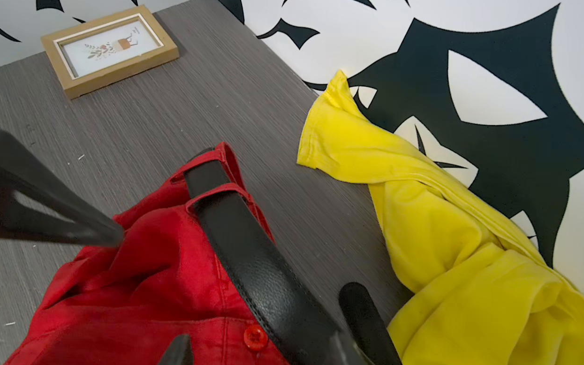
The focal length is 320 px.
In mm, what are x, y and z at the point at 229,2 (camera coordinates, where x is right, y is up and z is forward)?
(-139, 365, 660)

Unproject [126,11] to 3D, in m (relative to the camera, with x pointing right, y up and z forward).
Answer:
(-0.326, 0.313, 0.579)

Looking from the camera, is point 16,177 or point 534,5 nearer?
point 16,177

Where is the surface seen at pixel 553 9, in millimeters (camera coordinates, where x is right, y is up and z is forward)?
(232, 145, 297)

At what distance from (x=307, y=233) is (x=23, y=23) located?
60.2 cm

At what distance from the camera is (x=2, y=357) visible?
301mm

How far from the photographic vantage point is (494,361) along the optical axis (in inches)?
12.24

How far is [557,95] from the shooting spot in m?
0.326

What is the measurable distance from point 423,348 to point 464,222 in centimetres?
13.1

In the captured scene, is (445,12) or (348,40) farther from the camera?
(348,40)

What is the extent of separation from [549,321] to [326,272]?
0.765 feet

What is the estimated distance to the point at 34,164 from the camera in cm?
15.3

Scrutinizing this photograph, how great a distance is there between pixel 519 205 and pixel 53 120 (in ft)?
2.155

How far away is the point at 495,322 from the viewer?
318mm

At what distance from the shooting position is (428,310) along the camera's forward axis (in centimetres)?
35.0

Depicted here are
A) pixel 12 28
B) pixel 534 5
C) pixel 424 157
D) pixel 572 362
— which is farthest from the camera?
pixel 12 28

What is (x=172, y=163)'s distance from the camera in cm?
44.9

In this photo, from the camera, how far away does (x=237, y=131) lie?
0.496 metres

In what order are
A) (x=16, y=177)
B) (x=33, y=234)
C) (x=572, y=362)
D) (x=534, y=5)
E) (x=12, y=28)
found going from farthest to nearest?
1. (x=12, y=28)
2. (x=572, y=362)
3. (x=534, y=5)
4. (x=33, y=234)
5. (x=16, y=177)

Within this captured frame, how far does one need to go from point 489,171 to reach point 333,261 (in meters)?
0.221

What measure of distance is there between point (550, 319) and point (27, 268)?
0.582m

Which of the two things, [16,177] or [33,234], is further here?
[33,234]

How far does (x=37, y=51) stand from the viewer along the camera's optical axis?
0.552 metres
